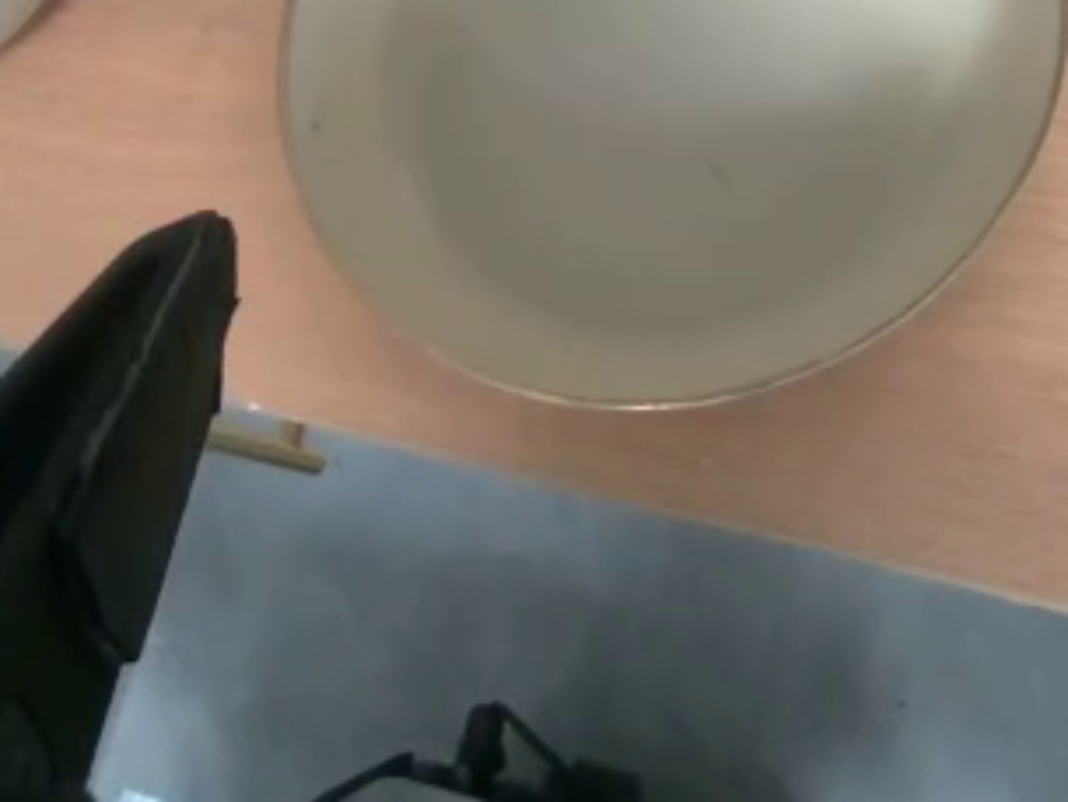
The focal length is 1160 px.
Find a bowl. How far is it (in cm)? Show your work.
Location: (677, 33)
Endpoints: (285, 47), (1062, 47)
Size in pixels = 1062 − 285 = 777 px
Real size ≈ 13.8 cm
Depth = focal length × real size / size in pixels = 1160 × 13.8 / 777 = 20.6 cm
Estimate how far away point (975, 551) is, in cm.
18.5
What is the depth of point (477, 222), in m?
0.211
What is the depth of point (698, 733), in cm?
92.0
